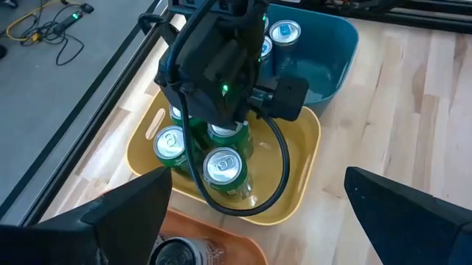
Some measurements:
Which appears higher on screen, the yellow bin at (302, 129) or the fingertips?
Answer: the yellow bin at (302, 129)
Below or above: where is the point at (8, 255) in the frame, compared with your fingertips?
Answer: below
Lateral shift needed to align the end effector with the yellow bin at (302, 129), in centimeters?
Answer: right 9.6
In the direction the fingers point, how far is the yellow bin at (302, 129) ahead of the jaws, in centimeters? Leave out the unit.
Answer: 27.9
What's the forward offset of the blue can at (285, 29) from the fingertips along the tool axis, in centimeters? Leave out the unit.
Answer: 34.4
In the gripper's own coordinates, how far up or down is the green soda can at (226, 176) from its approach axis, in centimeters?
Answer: down 11.1
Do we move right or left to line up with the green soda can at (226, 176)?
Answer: left
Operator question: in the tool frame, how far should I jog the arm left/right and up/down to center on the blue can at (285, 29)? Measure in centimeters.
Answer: right 7.0, up 8.6
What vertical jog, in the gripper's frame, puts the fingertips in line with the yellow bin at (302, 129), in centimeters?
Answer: down 7.2
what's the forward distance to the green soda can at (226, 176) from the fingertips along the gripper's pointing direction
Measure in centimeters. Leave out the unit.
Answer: 19.4
